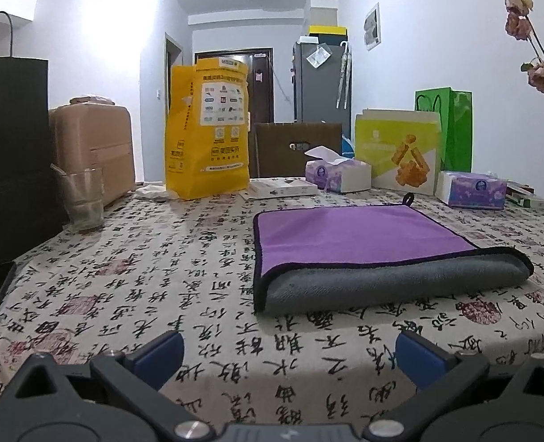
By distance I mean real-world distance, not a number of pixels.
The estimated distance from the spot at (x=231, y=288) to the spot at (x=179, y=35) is 455.4 cm.
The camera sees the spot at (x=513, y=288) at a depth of 27.5 cm.
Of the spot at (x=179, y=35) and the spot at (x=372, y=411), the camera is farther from the spot at (x=179, y=35).
